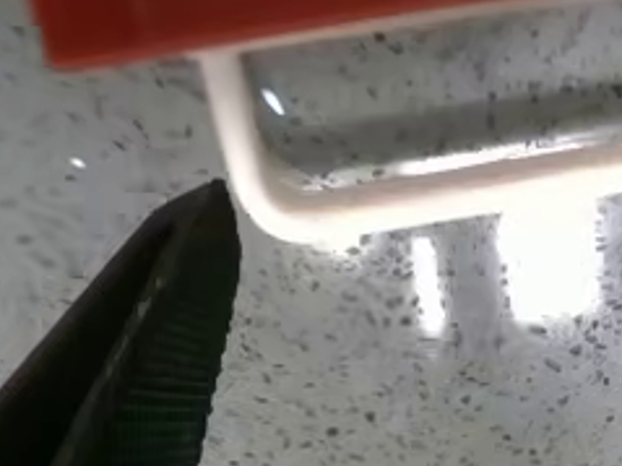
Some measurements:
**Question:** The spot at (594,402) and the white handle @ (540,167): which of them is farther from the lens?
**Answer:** The spot at (594,402)

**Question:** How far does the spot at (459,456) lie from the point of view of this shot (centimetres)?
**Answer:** 25.8 centimetres

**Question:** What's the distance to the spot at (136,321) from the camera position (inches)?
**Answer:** 3.7 inches

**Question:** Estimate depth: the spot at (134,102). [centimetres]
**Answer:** 22.6 centimetres

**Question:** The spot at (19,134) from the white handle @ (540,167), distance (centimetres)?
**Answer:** 13.2 centimetres

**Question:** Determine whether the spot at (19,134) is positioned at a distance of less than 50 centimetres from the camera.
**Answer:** Yes

